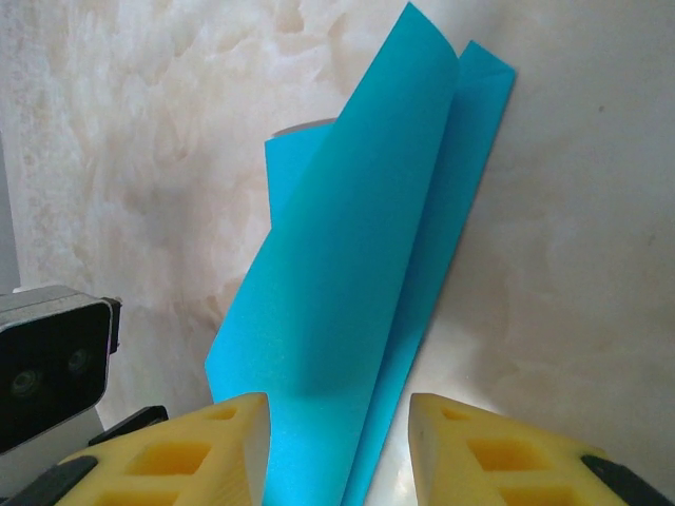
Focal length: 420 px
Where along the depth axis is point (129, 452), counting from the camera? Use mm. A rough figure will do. 65 mm
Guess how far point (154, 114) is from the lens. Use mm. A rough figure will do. 206 mm
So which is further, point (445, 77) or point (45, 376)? Point (45, 376)
